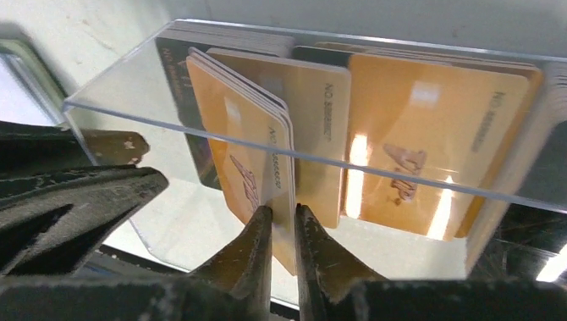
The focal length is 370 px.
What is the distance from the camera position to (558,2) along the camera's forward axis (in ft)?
0.329

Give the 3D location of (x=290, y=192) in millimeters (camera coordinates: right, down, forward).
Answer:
(3, 11, 129)

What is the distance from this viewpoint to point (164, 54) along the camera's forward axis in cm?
14.0

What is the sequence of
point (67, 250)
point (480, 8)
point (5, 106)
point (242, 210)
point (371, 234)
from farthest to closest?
point (5, 106), point (371, 234), point (242, 210), point (67, 250), point (480, 8)

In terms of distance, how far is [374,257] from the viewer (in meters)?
0.219

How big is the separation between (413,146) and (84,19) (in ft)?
0.518

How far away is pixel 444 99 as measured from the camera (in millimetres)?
118

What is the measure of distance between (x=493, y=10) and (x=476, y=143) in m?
0.042

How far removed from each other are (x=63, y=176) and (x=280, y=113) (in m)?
0.073

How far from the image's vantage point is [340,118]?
127 millimetres

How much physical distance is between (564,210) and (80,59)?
0.218 m

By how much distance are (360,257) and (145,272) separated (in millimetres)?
271

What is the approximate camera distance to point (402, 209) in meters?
0.161

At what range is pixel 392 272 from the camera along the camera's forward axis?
22.4cm

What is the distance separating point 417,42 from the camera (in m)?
0.122

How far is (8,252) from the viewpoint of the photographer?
0.111 metres

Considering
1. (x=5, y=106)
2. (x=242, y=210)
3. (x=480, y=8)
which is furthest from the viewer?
(x=5, y=106)

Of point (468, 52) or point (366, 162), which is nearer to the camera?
point (468, 52)

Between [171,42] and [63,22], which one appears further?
[63,22]

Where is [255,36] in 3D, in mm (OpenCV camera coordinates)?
(-10, -45, 135)

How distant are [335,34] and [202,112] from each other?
0.056m

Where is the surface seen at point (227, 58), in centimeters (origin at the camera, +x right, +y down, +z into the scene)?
(-1.9, -3.5, 12.7)
